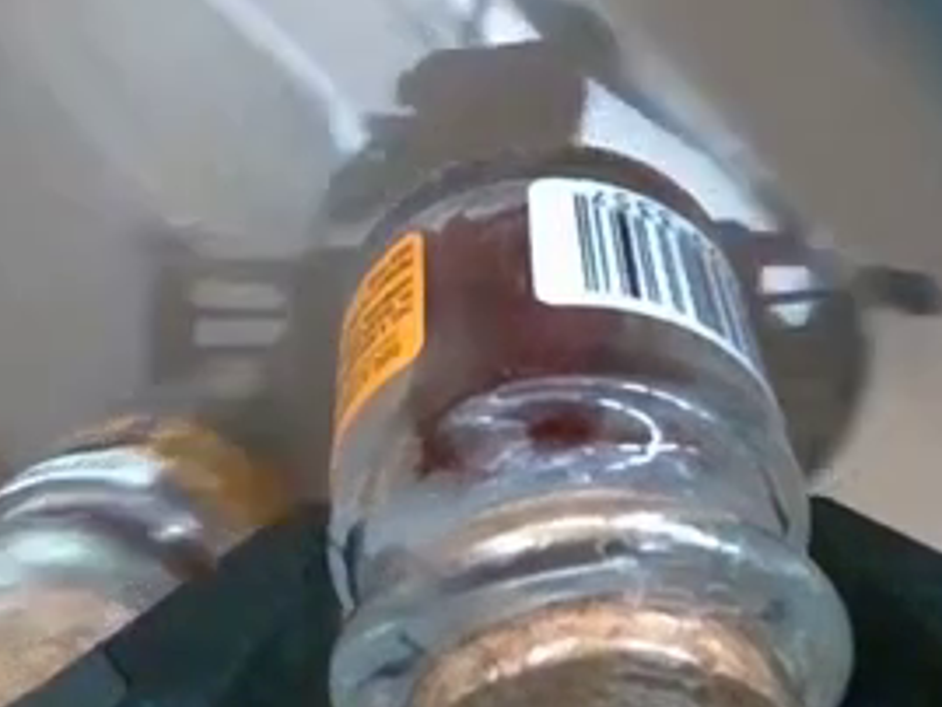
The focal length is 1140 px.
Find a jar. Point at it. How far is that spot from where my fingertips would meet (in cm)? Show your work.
Where the fingertips would meet: at (549, 566), depth: about 10.9 cm
Jar: at (593, 656), depth: about 7.5 cm
Ahead = object depth - fingertip depth = 7.5 - 10.9 = -3.4 cm
Right of the fingertips: about 0.0 cm
Down from the fingertips: about 0.0 cm
Total distance = sqrt(ahead^2 + right^2 + down^2) = sqrt((-3.4)^2 + 0.0^2 + 0.0^2) = 3.4 cm
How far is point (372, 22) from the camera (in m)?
0.155
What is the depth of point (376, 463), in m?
0.093
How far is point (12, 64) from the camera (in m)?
0.157
